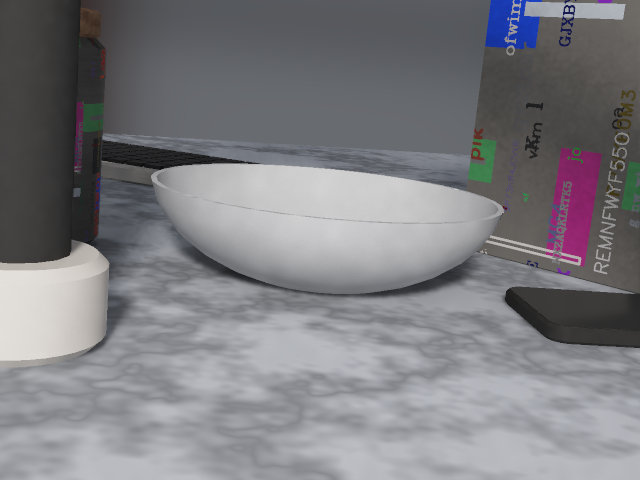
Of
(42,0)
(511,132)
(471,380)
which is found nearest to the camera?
(42,0)

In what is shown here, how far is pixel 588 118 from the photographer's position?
1.724 ft

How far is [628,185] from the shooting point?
51.1cm

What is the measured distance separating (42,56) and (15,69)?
10mm

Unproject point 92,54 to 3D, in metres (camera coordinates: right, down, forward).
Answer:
(-0.120, -0.097, 0.463)

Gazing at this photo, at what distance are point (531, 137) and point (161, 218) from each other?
0.824 feet

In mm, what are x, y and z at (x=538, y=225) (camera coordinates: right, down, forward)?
(138, -9, 555)

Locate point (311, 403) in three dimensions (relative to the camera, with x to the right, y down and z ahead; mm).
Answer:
(-3, 56, 302)

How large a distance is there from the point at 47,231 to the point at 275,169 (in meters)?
0.259

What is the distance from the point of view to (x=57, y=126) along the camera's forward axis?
31.0 cm

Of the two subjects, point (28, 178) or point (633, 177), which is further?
point (633, 177)

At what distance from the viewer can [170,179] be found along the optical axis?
496 mm

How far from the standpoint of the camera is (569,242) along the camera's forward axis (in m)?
0.541

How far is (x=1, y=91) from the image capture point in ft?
0.981

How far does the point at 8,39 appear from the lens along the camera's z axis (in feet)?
0.969

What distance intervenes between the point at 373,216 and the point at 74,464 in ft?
1.103

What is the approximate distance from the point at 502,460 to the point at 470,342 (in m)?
0.120

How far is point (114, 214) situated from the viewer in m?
0.601

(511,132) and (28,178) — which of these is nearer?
(28,178)

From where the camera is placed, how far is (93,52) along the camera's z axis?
1.522 feet

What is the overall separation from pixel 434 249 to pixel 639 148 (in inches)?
6.69

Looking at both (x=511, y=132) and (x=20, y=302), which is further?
(x=511, y=132)

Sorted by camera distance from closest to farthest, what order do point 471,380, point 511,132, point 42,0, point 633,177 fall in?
1. point 42,0
2. point 471,380
3. point 633,177
4. point 511,132
